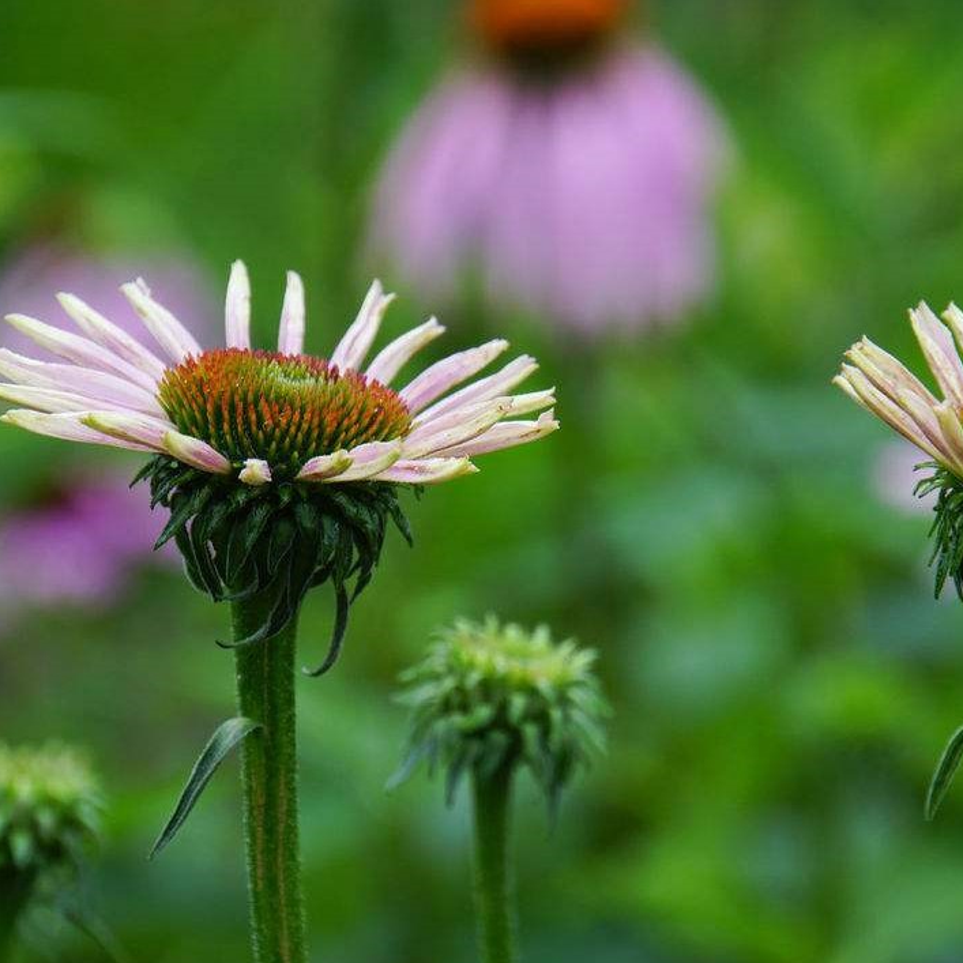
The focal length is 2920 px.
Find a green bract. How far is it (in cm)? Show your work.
Pixel: (275, 538)
Opposite edges: (134, 482), (409, 541)
Apparent size = √((409 - 134)² + (541 - 482)²) = 281 px
Actual size ≈ 2.9 cm
Distance = focal length · actual size / apparent size = 2920 · 2.9 / 281 = 30.1 cm
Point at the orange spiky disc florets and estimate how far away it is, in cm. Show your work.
Pixel: (278, 407)
Opposite edges: (161, 394), (409, 420)
Apparent size = √((409 - 161)² + (420 - 394)²) = 249 px
Actual size ≈ 2.6 cm
Distance = focal length · actual size / apparent size = 2920 · 2.6 / 249 = 30.5 cm
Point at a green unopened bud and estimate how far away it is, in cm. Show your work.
Pixel: (503, 706)
Opposite edges: (399, 699), (608, 711)
Apparent size = √((608 - 399)² + (711 - 699)²) = 209 px
Actual size ≈ 2.5 cm
Distance = focal length · actual size / apparent size = 2920 · 2.5 / 209 = 34.9 cm
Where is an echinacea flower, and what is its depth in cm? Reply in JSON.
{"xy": [270, 433], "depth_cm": 29.8}
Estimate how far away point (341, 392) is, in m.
0.30
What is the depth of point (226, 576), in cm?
29.7
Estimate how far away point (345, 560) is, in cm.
29.8
